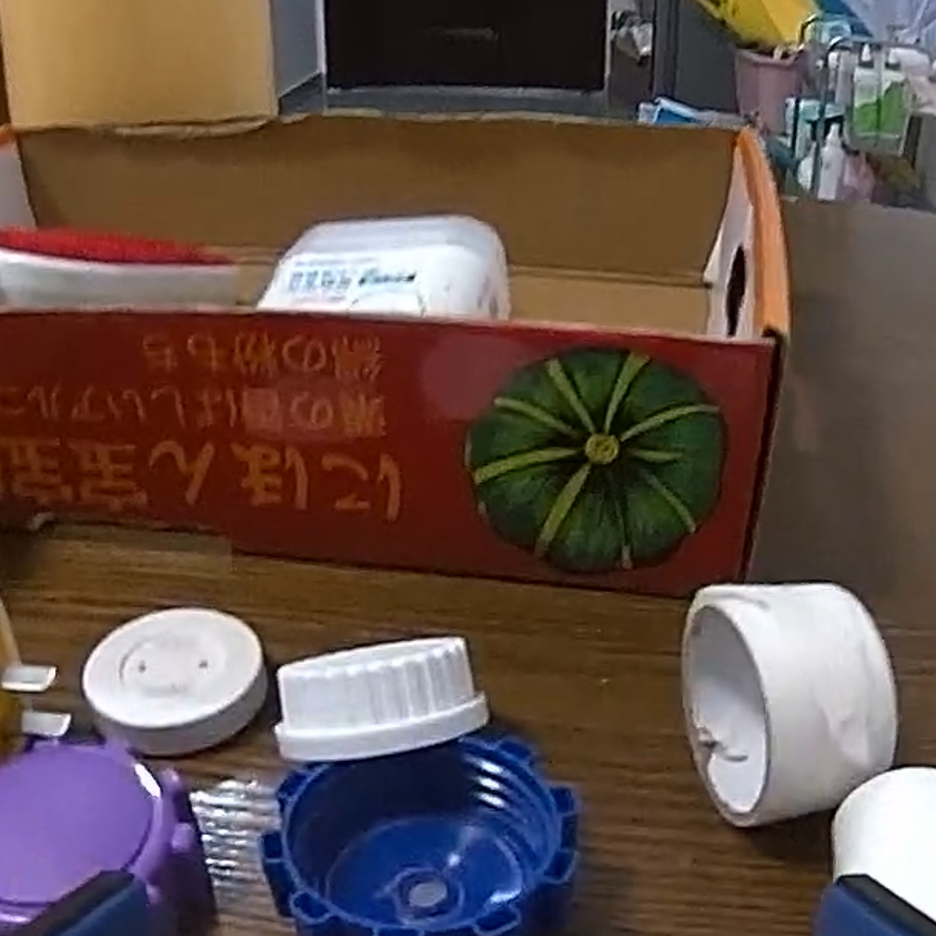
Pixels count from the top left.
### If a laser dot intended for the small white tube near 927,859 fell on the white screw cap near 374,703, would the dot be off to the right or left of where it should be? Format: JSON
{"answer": "left"}

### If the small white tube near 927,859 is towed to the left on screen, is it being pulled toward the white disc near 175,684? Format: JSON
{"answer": "yes"}

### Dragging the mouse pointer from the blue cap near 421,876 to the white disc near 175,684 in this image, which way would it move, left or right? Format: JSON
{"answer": "left"}

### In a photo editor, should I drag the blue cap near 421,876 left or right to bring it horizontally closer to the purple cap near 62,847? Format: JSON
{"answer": "left"}

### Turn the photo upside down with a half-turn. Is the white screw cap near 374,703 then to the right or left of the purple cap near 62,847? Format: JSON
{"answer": "left"}

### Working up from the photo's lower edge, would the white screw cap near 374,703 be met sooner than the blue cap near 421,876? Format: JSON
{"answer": "no"}

